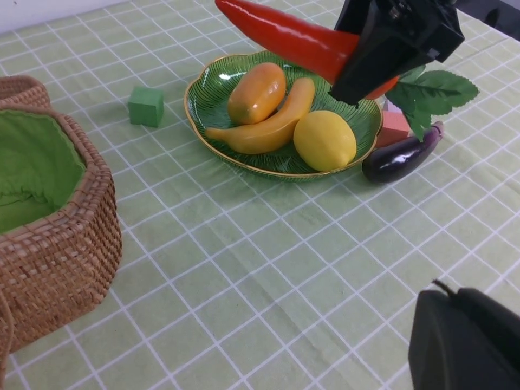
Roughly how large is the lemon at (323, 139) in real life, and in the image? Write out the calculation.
Physical size ≈ 7.2 cm
Endpoints: (307, 115), (342, 167)
Size in the image = √((342 - 307)² + (167 - 115)²) = 63 px
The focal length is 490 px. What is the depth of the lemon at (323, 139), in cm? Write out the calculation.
Depth = focal length × physical size / size in the image = 490 × 7.2 / 63 = 56.0 cm
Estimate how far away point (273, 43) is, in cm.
33.3
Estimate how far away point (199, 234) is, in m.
0.527
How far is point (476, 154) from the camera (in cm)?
67.3
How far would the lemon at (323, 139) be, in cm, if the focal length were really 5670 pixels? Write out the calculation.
Depth = focal length × physical size / size in the image = 5670 × 7.2 / 63 = 648.0 cm
